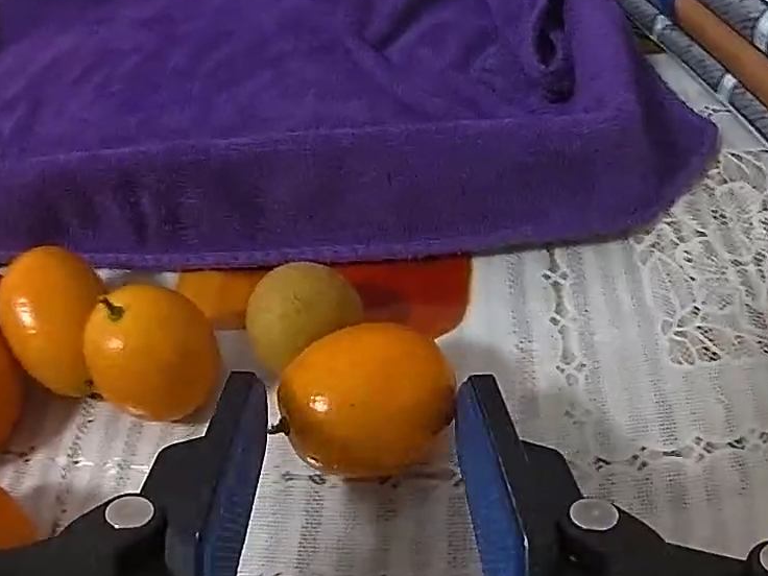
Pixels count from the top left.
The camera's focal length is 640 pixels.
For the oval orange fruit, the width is four centimetres.
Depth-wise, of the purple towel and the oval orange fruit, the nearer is the oval orange fruit.
